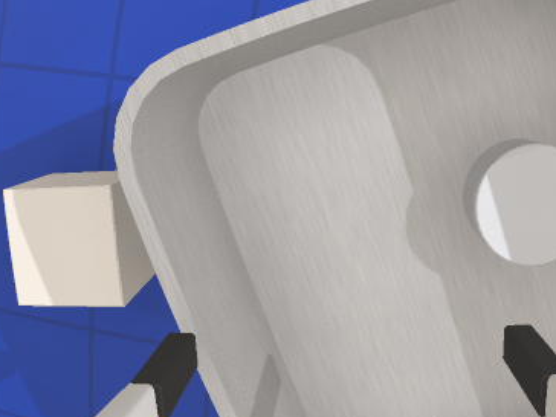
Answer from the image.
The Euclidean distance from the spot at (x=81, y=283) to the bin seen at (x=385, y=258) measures 0.118 m.
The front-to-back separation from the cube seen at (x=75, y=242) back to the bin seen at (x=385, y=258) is 0.033 m.
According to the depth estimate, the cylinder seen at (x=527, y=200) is 0.216 m from the camera.
